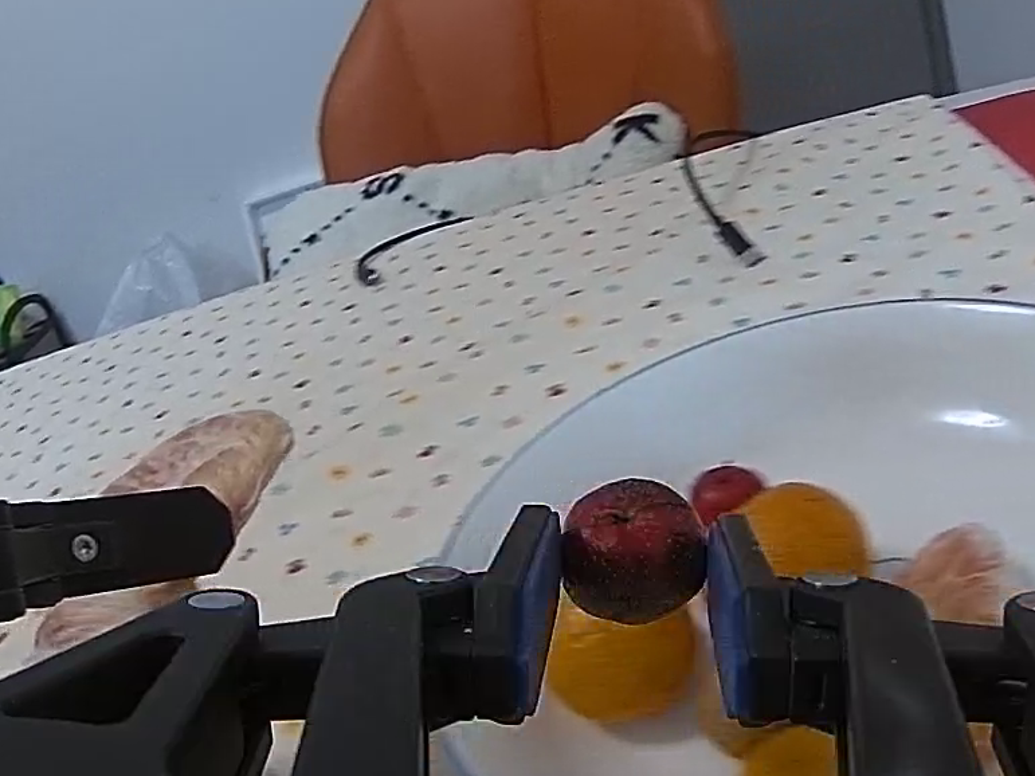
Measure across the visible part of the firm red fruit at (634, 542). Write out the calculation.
True size: about 2.0 cm
Endpoints: (634, 478), (634, 626)
Size in pixels = 626 - 478 = 148 px
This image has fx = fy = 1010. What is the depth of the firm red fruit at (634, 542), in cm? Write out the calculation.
Distance = focal length * true size / size in pixels = 1010 * 2.0 / 148 = 13.6 cm
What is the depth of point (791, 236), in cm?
47.4
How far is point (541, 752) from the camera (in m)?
0.203
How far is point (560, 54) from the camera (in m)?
1.010
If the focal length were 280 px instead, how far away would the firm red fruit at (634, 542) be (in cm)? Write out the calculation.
Distance = focal length * true size / size in pixels = 280 * 2.0 / 148 = 3.8 cm
